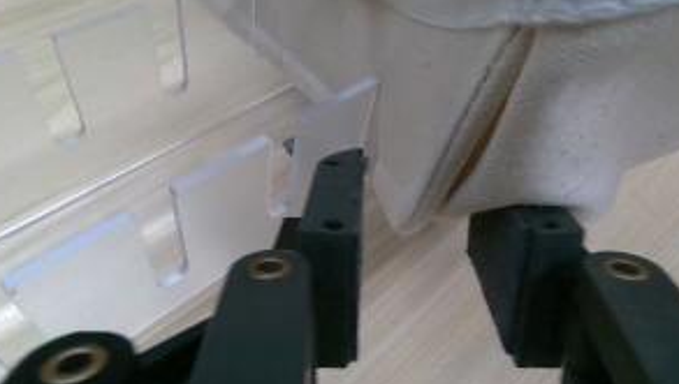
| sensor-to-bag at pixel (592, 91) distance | 2.9 inches |
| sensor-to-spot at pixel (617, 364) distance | 2.4 inches |
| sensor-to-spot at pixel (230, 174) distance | 5.3 inches |
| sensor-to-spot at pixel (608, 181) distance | 3.6 inches |
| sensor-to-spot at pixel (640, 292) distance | 2.7 inches |
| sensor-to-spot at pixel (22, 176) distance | 6.9 inches |
